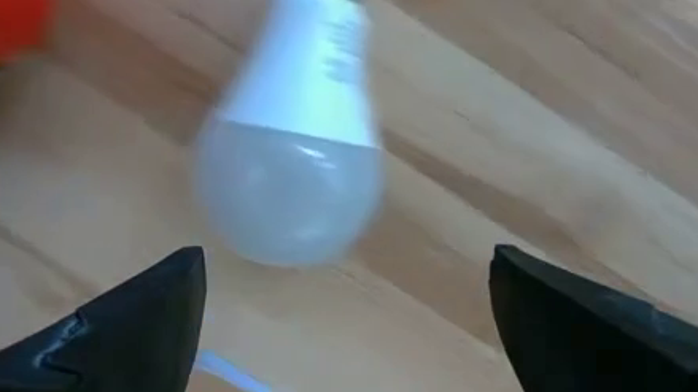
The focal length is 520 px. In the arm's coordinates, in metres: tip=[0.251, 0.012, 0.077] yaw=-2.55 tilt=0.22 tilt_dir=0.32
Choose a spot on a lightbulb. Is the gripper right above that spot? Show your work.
Lightbulb: pixel (294, 138)
Going straight down, the gripper lands at: (370, 196)
Offset right in the image ≈ -0.022 m
Offset up in the image ≈ 0.018 m
Image right, in the arm's axes = (cos(yaw), sin(yaw)) = (cos(-2.55), sin(-2.55)) = (-0.830, -0.558)
Image up, in the arm's axes = (-sin(yaw), cos(yaw)) = (0.558, -0.830)
Move = offset right × image right + offset up × image up = -0.022 × (-0.830, -0.558) + 0.018 × (0.558, -0.830) = (0.028, -0.003) m
Target = tip + move = (0.251, 0.012) + (0.028, -0.003) = (0.279, 0.009) m
Length of the move = √(0.028² + (-0.003)²) = 0.028 m
Lined up (within 0.02 m)? 0.028 ≥ 0.02, so no
